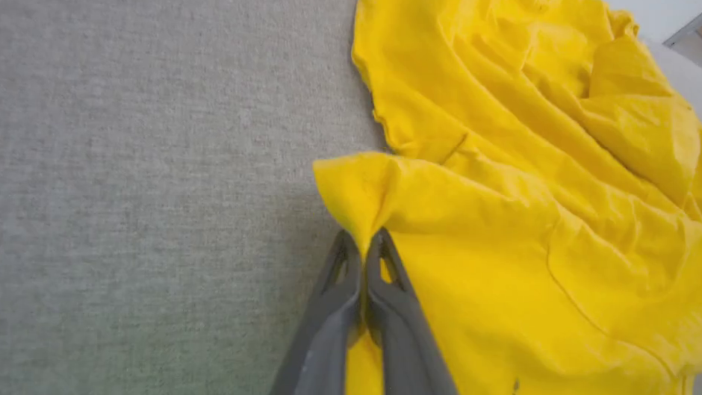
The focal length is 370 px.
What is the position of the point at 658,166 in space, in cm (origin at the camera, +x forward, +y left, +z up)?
(21.5, -18.5, 1.9)

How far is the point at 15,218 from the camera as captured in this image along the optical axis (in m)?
0.103

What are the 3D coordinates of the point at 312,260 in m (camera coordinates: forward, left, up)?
(0.132, 0.014, -0.023)

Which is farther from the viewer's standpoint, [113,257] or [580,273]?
[580,273]

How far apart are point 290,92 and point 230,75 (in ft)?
0.083

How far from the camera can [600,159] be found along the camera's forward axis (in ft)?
0.679

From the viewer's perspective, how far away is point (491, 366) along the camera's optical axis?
13.1 centimetres

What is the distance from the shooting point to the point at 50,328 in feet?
0.314

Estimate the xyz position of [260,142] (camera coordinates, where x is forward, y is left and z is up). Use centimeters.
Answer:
(14.3, 3.6, 2.2)

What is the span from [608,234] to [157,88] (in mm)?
225

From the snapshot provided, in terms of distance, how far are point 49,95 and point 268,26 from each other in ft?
0.305

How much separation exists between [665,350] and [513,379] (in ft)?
0.305

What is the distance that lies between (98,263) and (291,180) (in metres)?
0.069

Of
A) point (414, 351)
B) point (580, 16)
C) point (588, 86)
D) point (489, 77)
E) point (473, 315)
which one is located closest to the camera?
point (414, 351)

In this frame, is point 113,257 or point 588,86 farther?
point 588,86

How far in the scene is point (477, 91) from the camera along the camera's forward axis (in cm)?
18.0

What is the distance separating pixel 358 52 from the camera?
177 mm

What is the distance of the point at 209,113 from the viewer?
0.458 feet

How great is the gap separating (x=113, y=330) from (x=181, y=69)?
99 mm

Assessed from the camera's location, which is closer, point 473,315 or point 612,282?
point 473,315

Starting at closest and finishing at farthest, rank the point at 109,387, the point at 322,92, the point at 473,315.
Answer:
the point at 109,387 → the point at 473,315 → the point at 322,92

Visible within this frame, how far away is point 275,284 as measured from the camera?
0.124m

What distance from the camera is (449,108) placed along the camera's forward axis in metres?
0.178
